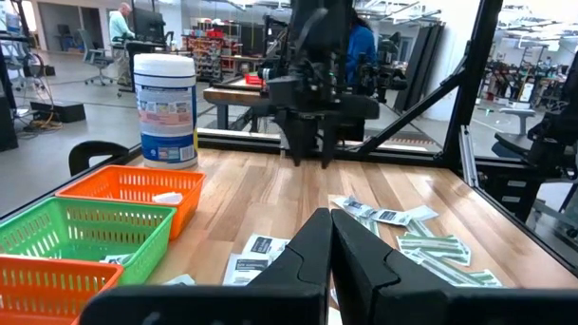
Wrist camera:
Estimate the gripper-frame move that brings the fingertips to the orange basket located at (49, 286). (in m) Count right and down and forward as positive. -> (-0.23, 0.13, 0.12)
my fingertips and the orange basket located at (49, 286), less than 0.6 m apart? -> Yes
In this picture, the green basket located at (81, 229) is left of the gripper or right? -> left
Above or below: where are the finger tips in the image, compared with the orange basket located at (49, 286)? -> Above
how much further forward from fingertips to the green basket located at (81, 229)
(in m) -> 0.23
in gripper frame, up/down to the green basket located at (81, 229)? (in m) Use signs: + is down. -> 0.13
